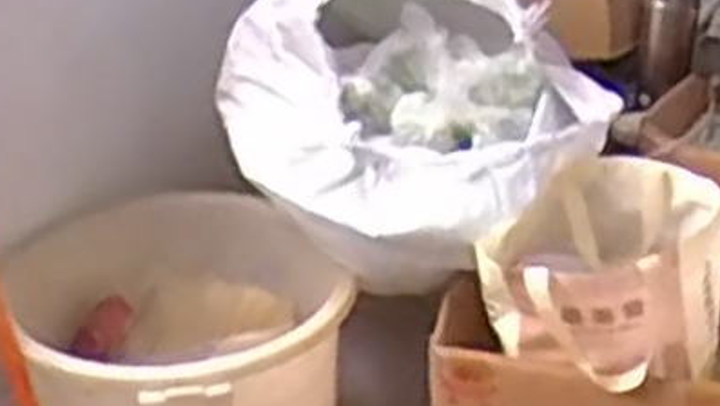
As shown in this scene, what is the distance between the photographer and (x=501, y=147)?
150.2cm

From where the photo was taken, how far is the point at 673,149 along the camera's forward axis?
150.6cm

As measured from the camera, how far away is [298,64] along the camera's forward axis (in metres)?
1.62

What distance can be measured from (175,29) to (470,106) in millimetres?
472

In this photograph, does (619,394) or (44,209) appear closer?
(619,394)

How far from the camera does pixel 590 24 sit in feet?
6.13

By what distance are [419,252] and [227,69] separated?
1.158ft

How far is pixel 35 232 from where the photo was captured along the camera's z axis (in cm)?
182.2

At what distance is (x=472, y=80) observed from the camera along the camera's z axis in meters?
1.61

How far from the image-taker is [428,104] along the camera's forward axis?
161.0 centimetres

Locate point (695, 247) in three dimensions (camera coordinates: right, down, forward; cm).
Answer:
(34.4, 4.6, 140.2)

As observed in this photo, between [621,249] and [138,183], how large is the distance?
2.263 ft

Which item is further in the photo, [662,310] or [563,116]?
[563,116]

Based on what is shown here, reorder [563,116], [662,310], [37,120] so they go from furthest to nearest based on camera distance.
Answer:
1. [37,120]
2. [563,116]
3. [662,310]

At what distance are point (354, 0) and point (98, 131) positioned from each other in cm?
42.7

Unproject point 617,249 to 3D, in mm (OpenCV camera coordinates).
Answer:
(293, 53, 1563)

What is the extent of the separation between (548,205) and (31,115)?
2.154 ft

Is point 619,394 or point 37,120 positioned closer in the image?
point 619,394

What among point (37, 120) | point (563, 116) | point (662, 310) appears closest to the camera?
point (662, 310)

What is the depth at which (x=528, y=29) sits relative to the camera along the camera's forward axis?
5.081 feet

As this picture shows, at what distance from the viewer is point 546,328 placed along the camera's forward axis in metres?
1.41

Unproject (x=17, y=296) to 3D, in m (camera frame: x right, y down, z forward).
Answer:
(-0.439, 0.120, 1.857)

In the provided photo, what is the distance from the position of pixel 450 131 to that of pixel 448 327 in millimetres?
231
